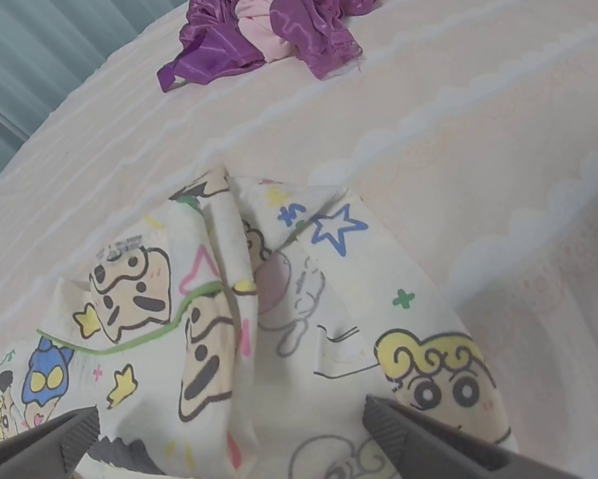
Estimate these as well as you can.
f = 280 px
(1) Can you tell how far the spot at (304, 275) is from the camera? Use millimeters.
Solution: Around 119 millimeters
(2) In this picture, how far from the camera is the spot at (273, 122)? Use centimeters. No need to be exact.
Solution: Around 18 centimeters
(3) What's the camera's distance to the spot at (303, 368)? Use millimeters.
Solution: Around 99 millimeters
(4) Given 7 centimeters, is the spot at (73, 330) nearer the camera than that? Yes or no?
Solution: No
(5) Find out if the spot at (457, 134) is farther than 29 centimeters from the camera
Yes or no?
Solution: No
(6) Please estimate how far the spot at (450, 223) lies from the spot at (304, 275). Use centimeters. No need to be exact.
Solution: Around 6 centimeters
